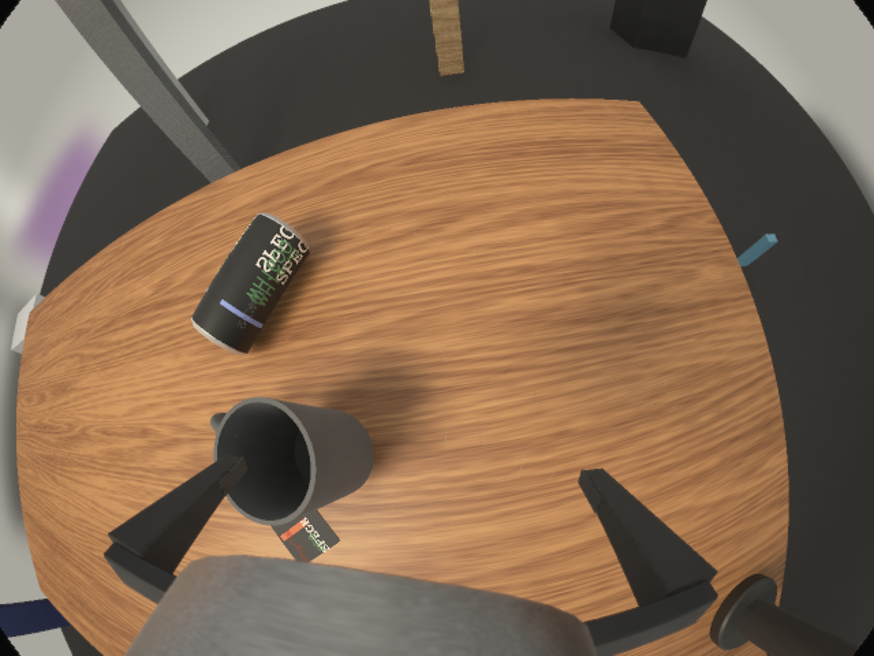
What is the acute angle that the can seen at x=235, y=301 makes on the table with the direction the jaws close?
approximately 62 deg
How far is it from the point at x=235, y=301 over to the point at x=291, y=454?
approximately 5 in
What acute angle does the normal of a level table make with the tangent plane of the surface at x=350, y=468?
approximately 0 deg
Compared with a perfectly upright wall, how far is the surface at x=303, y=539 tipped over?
approximately 90 deg
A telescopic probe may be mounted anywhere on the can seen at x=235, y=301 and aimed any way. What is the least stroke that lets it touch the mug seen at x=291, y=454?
approximately 2 in
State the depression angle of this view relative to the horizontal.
approximately 72 deg
